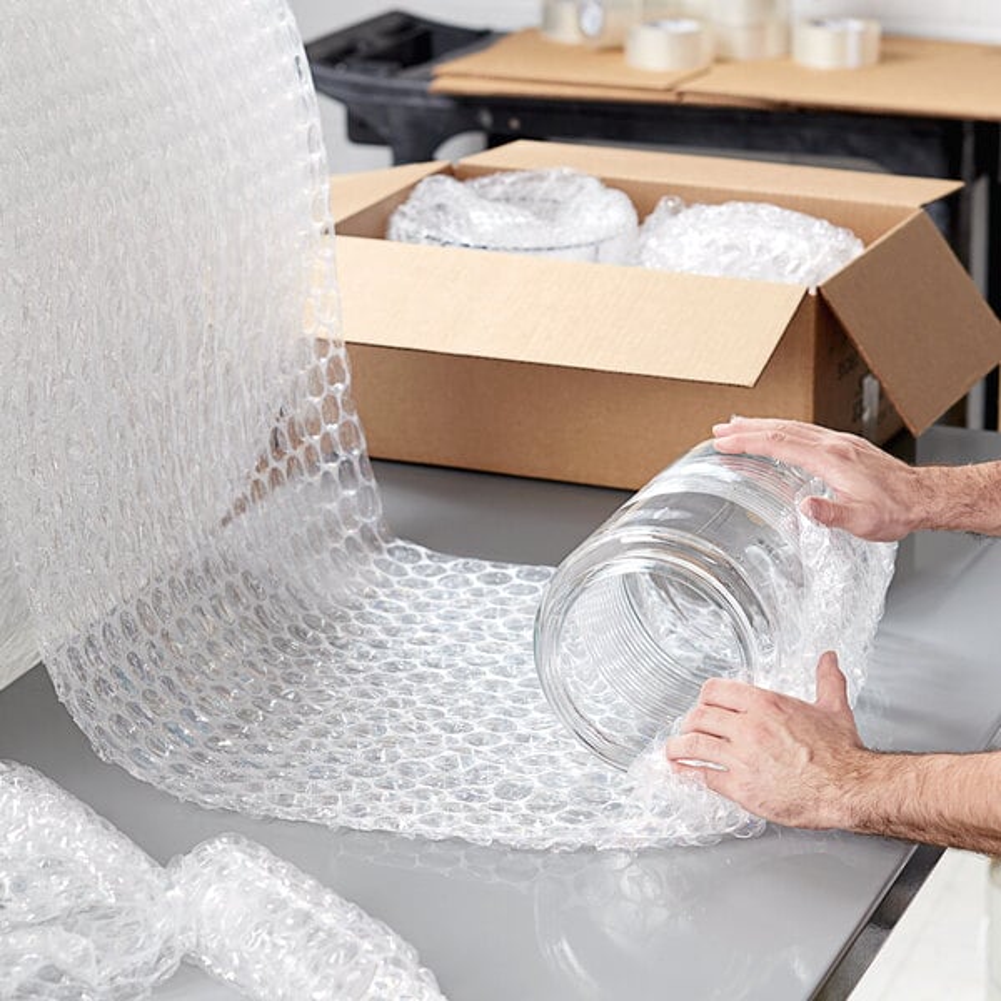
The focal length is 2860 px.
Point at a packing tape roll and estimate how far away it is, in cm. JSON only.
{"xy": [836, 44], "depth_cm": 339.9}
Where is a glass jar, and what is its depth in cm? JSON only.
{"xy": [673, 598], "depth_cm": 203.6}
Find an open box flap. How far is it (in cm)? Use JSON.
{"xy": [721, 171], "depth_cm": 247.5}
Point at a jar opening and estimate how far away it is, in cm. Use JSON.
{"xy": [643, 644], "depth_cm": 200.9}
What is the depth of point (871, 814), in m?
1.831
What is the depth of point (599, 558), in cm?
189.7
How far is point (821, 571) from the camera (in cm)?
194.8
